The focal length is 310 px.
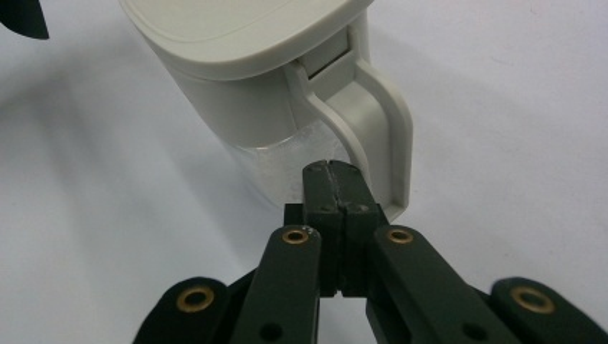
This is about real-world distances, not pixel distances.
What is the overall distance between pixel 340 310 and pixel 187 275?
85 mm

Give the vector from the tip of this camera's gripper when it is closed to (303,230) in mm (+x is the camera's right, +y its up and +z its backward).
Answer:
(-9, -6, 36)

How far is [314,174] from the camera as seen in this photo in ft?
0.326

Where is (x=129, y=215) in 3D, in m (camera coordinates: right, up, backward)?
(-0.110, -0.027, -0.197)

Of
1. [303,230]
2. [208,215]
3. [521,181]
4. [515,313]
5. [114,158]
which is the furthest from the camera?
[114,158]

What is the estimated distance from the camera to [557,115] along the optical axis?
0.171 metres

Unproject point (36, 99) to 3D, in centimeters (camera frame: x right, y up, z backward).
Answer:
(-24.4, 6.7, -28.3)

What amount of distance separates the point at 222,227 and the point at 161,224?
1.63 inches

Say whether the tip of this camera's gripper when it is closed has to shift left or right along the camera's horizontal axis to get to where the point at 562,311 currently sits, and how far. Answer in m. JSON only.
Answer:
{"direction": "right", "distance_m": 0.036}

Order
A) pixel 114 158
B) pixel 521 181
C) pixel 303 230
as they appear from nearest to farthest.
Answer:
pixel 303 230
pixel 521 181
pixel 114 158

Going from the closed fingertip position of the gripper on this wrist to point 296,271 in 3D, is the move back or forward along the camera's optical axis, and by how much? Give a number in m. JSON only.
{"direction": "back", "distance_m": 0.050}

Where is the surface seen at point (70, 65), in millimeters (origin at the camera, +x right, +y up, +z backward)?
(-225, 104, -299)

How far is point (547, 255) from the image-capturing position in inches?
5.47

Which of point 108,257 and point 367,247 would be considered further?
point 108,257

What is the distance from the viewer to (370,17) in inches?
9.59

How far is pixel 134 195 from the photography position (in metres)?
0.204

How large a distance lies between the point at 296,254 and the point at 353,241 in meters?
0.019

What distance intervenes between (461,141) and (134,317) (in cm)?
20.3

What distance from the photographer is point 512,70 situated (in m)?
0.192

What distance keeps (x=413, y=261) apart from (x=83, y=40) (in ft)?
1.260

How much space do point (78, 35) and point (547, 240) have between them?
431mm

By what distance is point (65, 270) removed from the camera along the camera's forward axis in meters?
0.188

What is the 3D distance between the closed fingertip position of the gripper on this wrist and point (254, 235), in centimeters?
7.5

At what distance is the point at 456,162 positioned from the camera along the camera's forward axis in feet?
0.558

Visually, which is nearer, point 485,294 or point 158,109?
point 485,294

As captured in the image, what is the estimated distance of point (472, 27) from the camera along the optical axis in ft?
0.710

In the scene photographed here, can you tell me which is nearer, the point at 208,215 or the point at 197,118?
the point at 208,215
